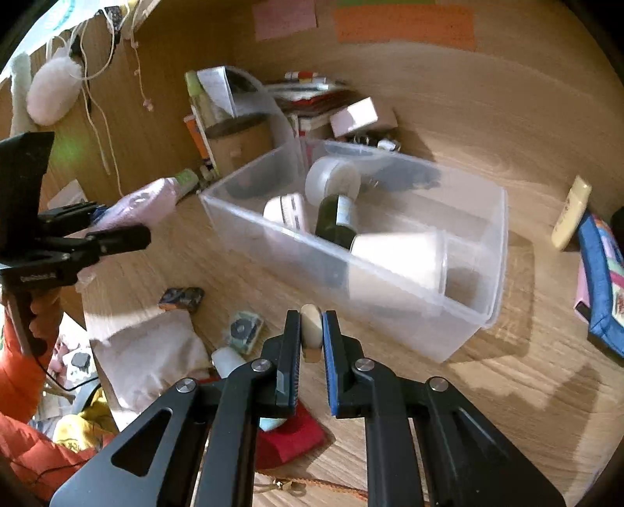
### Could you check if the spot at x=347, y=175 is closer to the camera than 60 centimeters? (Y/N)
Y.

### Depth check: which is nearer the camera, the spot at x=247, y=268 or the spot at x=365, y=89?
The spot at x=247, y=268.

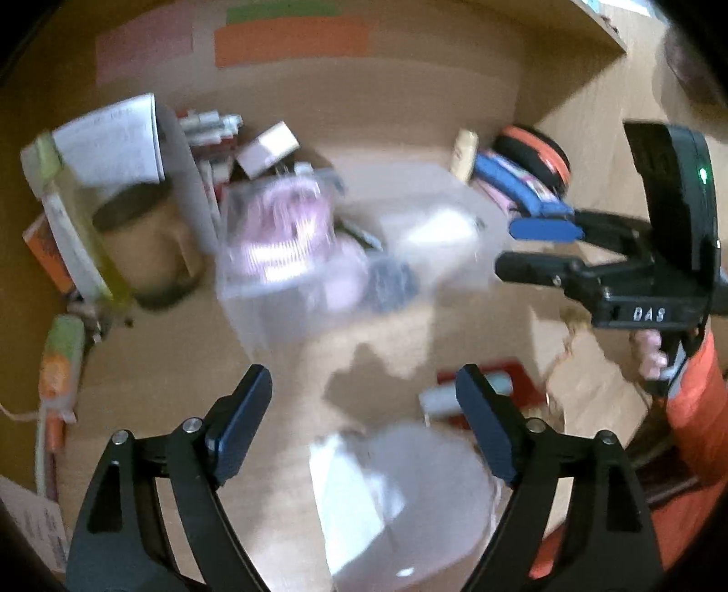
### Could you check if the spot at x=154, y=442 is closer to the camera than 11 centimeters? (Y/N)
Y.

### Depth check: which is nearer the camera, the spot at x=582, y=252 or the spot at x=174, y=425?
The spot at x=174, y=425.

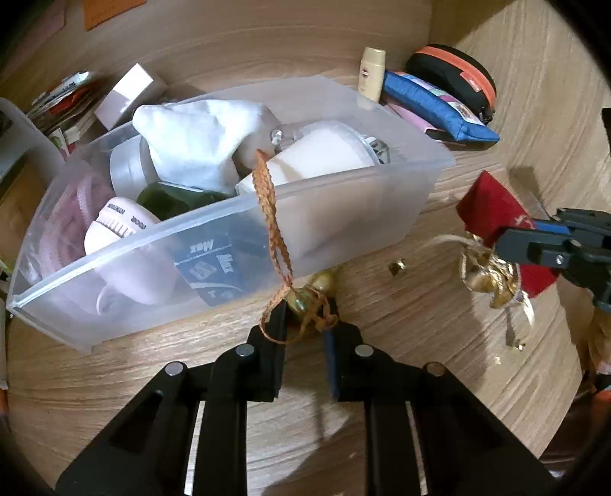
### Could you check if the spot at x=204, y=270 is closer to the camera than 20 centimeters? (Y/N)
Y.

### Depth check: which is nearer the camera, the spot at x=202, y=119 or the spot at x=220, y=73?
The spot at x=202, y=119.

